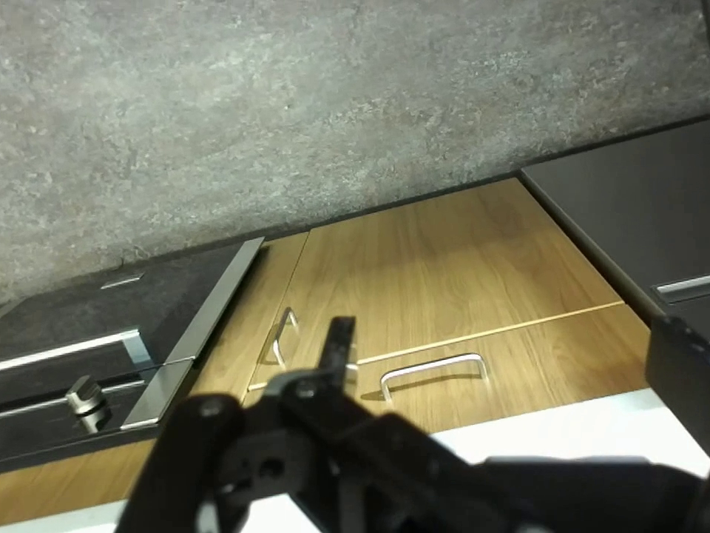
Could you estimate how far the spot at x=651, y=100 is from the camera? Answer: approx. 1.142 metres
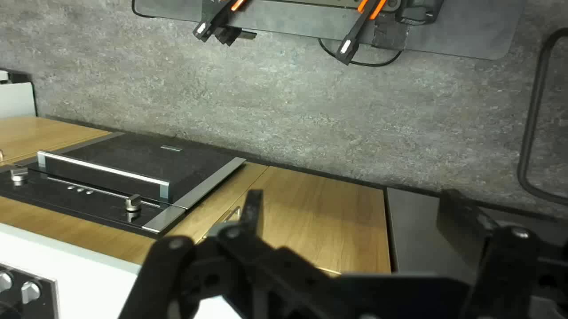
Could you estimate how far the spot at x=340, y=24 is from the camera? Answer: approx. 0.495 metres
